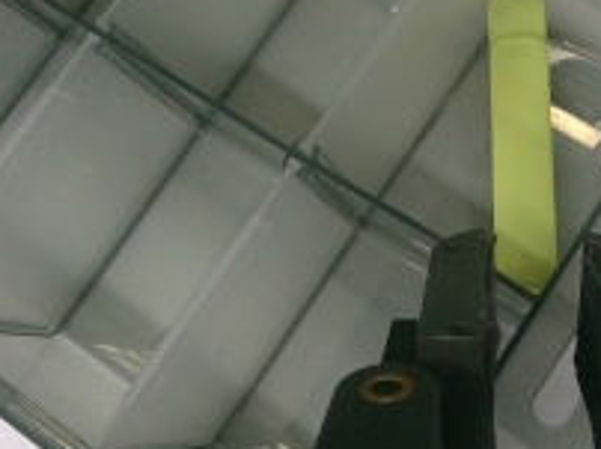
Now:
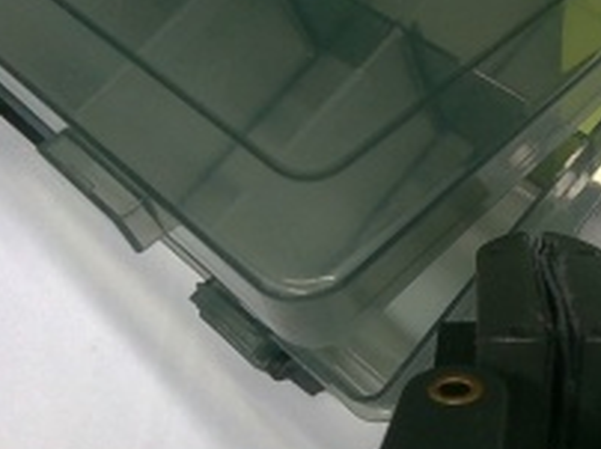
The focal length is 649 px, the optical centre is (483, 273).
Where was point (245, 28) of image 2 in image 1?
[108, 124]
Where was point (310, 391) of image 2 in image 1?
out of view
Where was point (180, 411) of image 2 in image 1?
out of view
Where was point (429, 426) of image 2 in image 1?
on the gripper
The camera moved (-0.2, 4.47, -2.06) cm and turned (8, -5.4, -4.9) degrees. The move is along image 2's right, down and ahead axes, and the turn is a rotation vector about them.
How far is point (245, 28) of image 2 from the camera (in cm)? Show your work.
Same point in image 1: (108, 124)
Lens distortion: small
Corrected for the turn = (108, 124) rotated by (-8, 5.4, 4.9) degrees = (202, 195)
Disparity in y = 195 - 28 = 167 px
Pixels from centre = 195 - 273 = -78 px
Depth = (focal length * move down - pixels from centre * move ahead) / disparity = (649 * 4.47 - (-78) * (-2.06)) / 167 = (2901.03 - 160.68) / 167 = 2740.35 / 167 = 16.4 cm
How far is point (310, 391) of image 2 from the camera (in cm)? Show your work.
Same point in image 1: out of view, so can't triangulate
Depth by eye ≈ 15.0 cm
